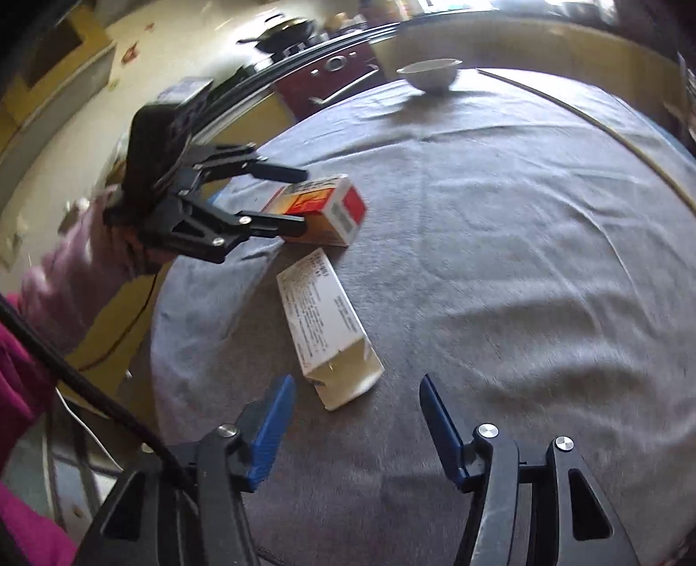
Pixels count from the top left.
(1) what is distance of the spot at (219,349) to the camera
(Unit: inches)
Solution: 8.9 in.
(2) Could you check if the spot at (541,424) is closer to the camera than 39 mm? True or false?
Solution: False.
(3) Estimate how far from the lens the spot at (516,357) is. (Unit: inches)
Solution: 4.8 in.
